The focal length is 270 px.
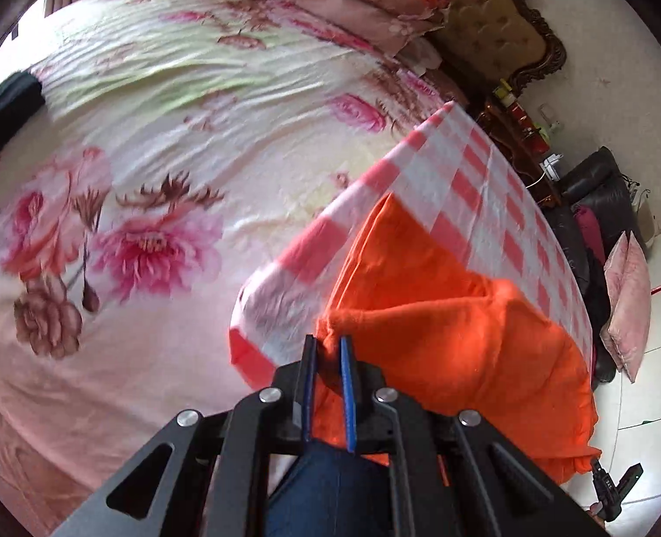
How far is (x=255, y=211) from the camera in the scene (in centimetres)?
31.5

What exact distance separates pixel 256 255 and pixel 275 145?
7.00 inches

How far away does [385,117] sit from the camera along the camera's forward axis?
1.723 ft

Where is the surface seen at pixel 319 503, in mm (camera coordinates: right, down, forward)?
(-11, 240, 199)

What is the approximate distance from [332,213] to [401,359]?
0.118 metres

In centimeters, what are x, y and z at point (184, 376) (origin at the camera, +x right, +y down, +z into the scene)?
(-13.9, 10.1, 21.6)

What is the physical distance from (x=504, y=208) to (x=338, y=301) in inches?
14.10

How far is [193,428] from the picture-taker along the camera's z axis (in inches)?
2.28

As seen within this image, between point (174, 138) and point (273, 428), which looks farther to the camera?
point (174, 138)

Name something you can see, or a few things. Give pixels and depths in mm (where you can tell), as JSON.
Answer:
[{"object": "pink floral sheet", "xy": [127, 235], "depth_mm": 229}, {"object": "pink cushion", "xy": [629, 296]}, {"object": "wide bed", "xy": [166, 134], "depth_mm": 288}]

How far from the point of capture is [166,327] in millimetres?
223

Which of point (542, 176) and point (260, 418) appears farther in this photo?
point (542, 176)

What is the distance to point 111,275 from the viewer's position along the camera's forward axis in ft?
0.683

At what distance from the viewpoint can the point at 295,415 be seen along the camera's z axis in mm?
71

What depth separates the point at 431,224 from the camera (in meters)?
0.253

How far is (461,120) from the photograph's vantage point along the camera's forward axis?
426 millimetres

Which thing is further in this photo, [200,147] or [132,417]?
[200,147]

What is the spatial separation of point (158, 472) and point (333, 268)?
0.159 m
